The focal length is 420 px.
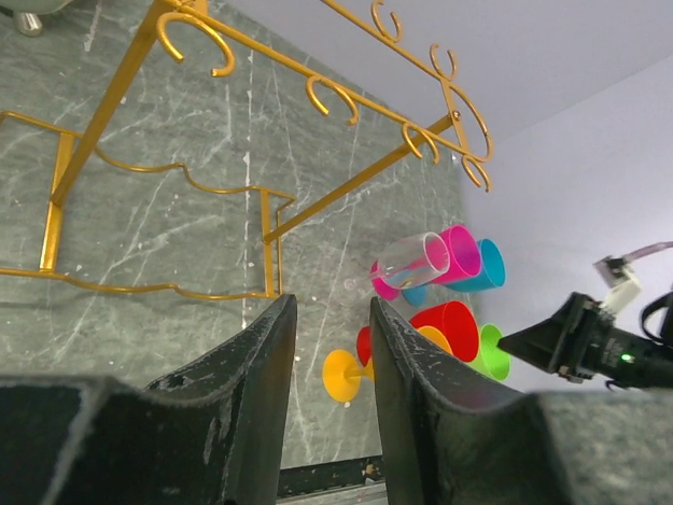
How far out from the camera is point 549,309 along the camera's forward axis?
2.869 ft

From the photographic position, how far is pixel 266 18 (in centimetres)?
72.6

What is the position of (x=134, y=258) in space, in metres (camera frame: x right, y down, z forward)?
(-0.225, 0.007, 0.466)

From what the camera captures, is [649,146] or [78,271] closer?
[78,271]

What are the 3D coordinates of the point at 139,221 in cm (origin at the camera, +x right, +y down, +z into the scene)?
(-22.7, -3.6, 48.2)

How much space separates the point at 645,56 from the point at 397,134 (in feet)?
1.628

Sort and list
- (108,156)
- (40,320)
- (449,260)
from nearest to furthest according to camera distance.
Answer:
(40,320)
(108,156)
(449,260)

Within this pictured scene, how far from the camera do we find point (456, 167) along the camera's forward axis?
1.094 meters

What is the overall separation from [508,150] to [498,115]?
0.099 m

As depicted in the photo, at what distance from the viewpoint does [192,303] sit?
0.496 metres

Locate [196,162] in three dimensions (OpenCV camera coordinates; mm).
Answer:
(-186, -120, 559)

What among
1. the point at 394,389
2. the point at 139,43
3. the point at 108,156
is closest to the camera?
the point at 394,389

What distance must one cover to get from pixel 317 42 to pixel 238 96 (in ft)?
0.760

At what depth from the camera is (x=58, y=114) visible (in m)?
0.456

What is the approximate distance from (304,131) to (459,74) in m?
0.370

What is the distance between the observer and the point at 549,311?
87.4cm

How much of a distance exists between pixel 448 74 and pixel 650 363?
0.655 metres

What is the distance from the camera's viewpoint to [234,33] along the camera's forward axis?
201 millimetres

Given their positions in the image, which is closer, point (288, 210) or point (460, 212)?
point (288, 210)

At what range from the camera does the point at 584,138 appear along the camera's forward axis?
0.898 m

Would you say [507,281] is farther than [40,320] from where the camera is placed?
Yes

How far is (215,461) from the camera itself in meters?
0.061

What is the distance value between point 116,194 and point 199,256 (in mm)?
116
